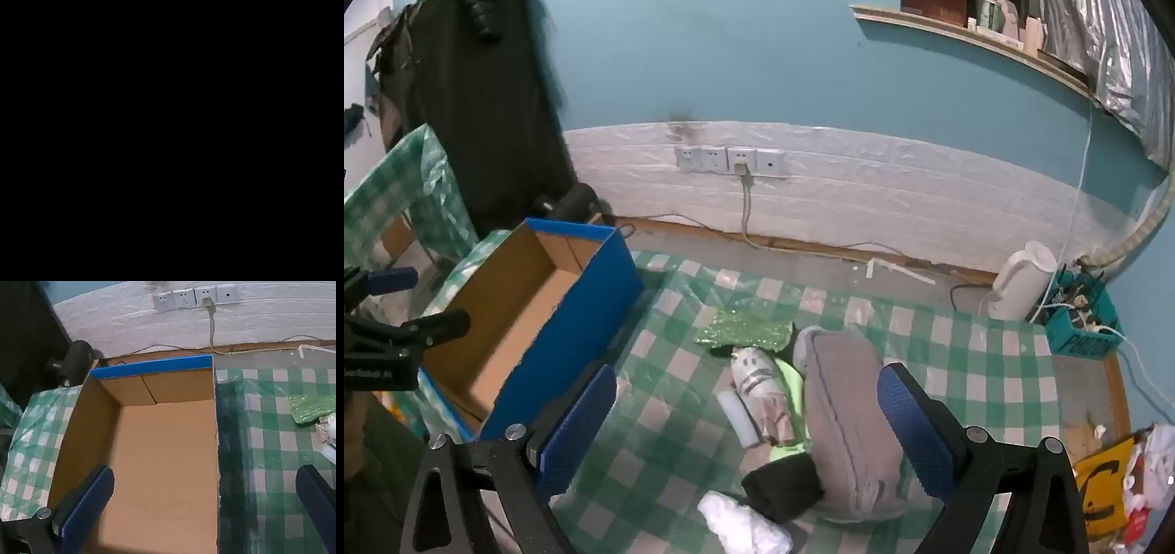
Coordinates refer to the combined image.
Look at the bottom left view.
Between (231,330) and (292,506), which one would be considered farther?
(231,330)

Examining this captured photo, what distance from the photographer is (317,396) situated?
1.076 ft

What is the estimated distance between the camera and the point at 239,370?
39.1 cm

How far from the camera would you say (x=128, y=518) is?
0.324 m

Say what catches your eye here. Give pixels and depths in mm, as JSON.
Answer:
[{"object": "open cardboard box", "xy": [162, 464], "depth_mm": 359}]

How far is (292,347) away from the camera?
86.6 cm

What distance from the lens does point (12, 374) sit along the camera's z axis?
0.693m

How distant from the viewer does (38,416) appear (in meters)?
0.496

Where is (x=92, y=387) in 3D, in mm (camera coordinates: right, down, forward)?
(-136, -51, 379)

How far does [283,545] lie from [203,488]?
14.7 centimetres

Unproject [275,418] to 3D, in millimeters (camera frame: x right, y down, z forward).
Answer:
(173, 3, 331)

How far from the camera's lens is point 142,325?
904 millimetres

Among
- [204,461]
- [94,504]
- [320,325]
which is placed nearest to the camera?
[94,504]

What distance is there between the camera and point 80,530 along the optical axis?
3.14 inches

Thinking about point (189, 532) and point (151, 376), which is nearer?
point (189, 532)

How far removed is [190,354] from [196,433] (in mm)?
690

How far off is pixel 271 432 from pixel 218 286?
62.9 cm

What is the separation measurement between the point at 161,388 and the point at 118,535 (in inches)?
10.11
